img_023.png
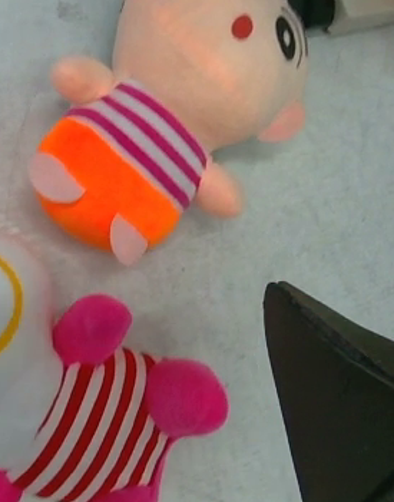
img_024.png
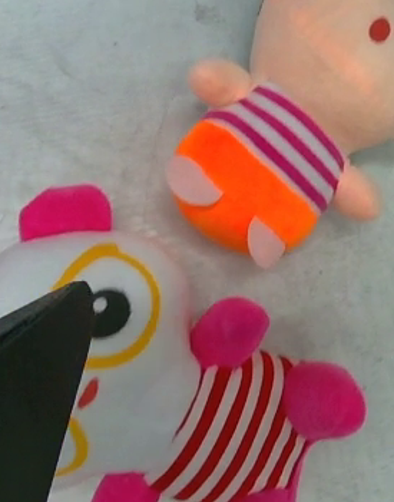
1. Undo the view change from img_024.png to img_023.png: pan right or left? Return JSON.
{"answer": "left"}
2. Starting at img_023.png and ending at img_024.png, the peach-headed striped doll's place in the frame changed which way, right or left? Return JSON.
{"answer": "right"}
